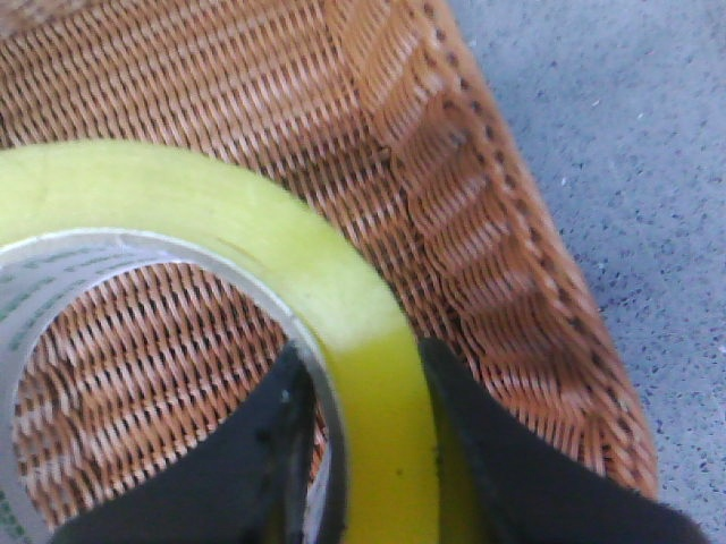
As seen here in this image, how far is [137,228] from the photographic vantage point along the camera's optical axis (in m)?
0.092

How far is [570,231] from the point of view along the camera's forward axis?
265 mm

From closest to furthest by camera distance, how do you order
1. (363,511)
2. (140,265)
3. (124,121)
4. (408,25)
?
(363,511) < (140,265) < (408,25) < (124,121)

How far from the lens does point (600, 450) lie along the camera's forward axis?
0.193 m

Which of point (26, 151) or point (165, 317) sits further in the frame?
point (165, 317)

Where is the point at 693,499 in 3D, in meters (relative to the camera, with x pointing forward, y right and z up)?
(0.244, 0.143, -0.108)

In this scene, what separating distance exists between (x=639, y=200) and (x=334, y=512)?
0.756 feet

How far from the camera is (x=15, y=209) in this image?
91 mm

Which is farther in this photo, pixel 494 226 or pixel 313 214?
pixel 494 226

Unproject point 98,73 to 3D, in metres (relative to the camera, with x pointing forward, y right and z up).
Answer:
(0.281, -0.132, 0.088)

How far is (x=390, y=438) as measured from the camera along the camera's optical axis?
0.092 m

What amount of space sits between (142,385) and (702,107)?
29.4 centimetres

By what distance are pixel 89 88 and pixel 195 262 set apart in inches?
9.03

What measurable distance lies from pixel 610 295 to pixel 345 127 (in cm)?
14.7

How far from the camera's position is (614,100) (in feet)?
0.905

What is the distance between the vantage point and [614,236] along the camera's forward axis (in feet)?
0.866

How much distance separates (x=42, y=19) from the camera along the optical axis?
0.942 feet

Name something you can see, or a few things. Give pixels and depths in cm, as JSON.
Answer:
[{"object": "glossy yellow tape roll", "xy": [228, 227], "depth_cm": 9.3}, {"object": "brown wicker basket", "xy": [477, 227], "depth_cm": 22.2}]
